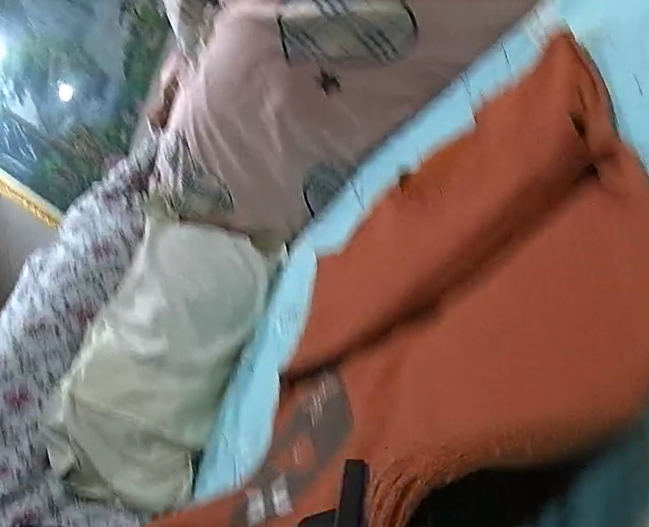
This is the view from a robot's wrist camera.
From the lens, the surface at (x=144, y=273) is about 94.2 centimeters away.
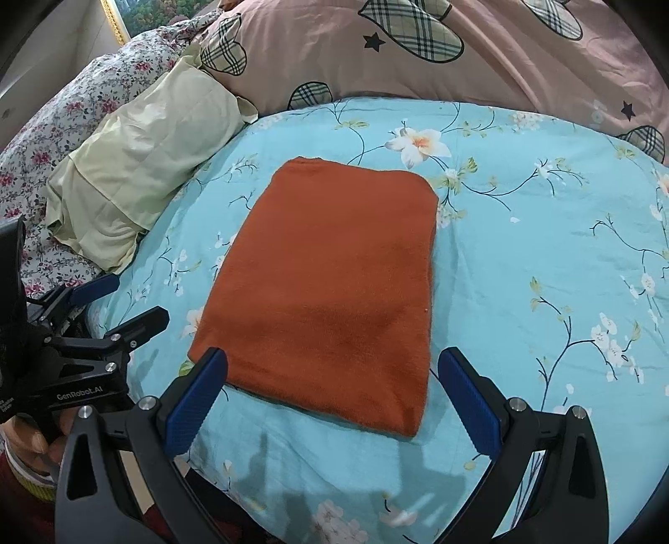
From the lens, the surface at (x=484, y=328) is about 19.2 centimeters away.
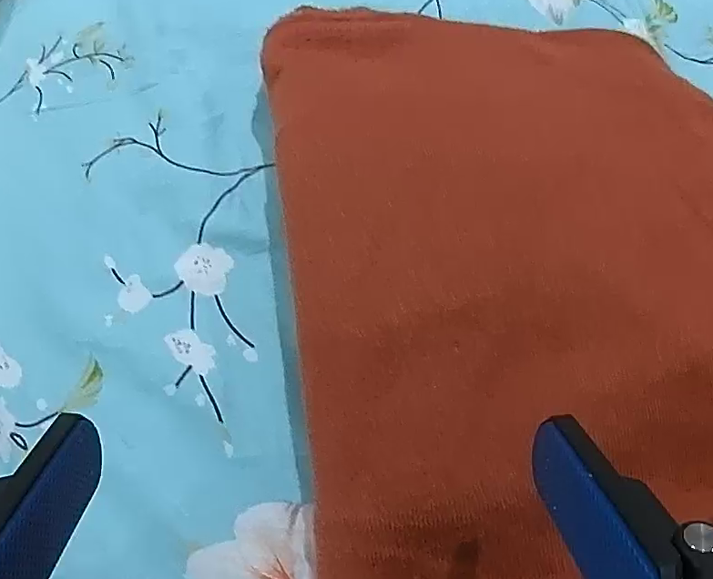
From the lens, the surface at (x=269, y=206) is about 26.7 centimeters away.
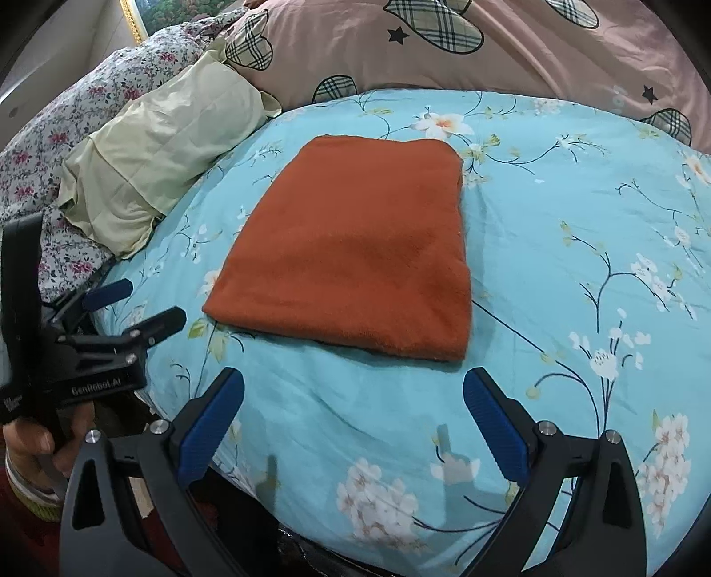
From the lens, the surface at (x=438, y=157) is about 27.6 centimeters away.
